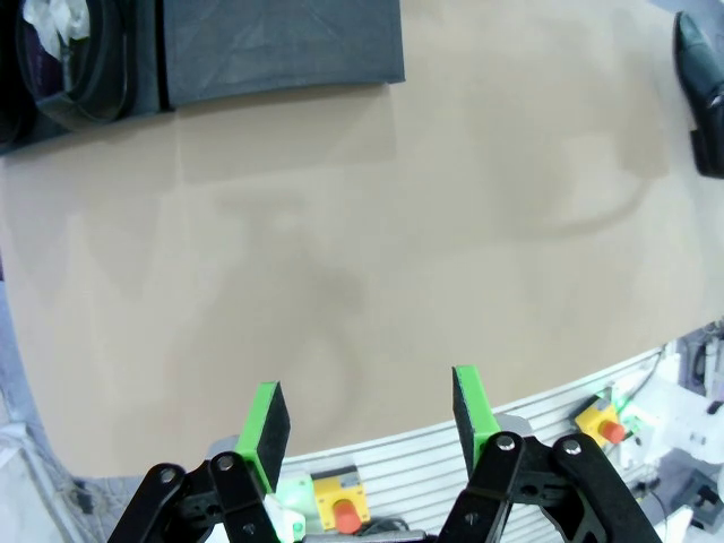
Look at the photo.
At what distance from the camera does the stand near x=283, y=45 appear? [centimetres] 31.3 cm
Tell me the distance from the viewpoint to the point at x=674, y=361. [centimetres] 72.7 cm
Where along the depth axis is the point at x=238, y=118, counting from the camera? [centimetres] 37.8 cm
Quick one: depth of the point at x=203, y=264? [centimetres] 38.9 cm
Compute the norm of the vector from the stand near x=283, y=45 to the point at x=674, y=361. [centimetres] 95.9 cm
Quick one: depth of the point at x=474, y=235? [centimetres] 44.7 cm
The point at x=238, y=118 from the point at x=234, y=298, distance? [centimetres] 18.2 cm
